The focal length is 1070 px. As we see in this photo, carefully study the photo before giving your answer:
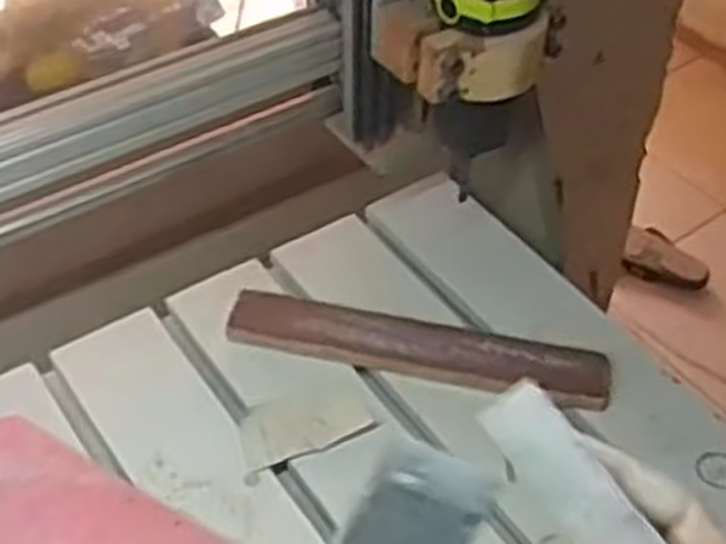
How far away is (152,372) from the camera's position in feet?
2.804

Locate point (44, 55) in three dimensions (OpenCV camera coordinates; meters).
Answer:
(-0.325, -0.222, 1.106)

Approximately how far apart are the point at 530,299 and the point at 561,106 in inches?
22.77

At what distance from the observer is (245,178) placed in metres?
1.113

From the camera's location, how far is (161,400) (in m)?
0.836

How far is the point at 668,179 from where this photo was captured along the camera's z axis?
6.879 feet

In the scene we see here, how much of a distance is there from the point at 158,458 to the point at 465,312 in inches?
11.22

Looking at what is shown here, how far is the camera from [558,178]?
1.527 meters

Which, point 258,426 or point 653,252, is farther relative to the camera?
point 653,252

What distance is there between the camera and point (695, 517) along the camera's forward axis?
31.4 cm

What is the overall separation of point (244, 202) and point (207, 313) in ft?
0.839

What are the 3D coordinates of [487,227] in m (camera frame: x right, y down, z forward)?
(0.111, -0.040, 0.952)

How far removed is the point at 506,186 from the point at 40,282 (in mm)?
485

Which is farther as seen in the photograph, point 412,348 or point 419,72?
point 412,348

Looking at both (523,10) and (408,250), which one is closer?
(523,10)

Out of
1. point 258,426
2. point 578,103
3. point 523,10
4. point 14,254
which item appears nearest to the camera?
point 523,10

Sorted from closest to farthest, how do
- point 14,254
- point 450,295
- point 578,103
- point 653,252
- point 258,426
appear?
point 258,426, point 450,295, point 14,254, point 578,103, point 653,252

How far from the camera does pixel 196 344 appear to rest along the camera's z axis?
87.4cm

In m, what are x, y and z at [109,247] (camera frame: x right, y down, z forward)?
(-0.259, -0.025, 1.107)

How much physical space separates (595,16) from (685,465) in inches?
28.84

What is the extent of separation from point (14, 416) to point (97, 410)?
0.060m

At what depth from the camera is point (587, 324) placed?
916 millimetres

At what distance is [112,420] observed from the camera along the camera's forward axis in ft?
2.710
